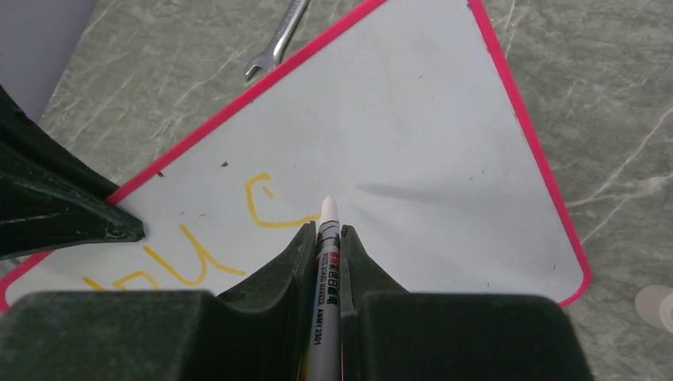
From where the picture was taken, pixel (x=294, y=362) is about 77 millimeters away.
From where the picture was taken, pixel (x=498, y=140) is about 207 millimeters away.
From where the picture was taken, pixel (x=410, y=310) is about 33 millimeters away.
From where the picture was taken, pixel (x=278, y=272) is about 91 millimeters away.
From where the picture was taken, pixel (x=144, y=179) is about 199 millimeters away.
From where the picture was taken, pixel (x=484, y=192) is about 223 millimeters away.
